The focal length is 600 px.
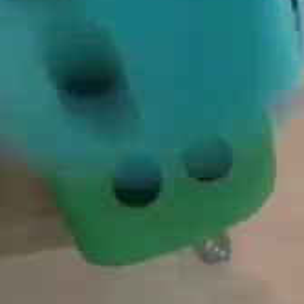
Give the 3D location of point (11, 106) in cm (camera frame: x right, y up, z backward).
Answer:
(-3.0, 0.9, -12.6)

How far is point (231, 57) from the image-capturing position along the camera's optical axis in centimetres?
11.3

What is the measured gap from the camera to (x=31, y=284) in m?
0.28

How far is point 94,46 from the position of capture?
11.3 cm

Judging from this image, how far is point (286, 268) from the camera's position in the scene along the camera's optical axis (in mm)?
294

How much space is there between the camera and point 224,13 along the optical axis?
0.348 feet

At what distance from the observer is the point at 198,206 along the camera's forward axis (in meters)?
0.20

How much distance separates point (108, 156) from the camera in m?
0.13

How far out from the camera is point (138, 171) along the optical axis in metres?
0.20

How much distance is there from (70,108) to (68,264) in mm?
169

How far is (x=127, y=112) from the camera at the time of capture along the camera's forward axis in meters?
0.12

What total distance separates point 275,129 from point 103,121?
181 millimetres

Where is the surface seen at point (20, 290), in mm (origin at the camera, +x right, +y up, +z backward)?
(-62, -66, -277)

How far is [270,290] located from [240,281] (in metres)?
0.02

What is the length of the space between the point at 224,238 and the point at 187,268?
0.075 ft

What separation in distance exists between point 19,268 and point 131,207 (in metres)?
0.10

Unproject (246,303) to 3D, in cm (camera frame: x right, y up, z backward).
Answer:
(4.7, -7.5, -29.1)
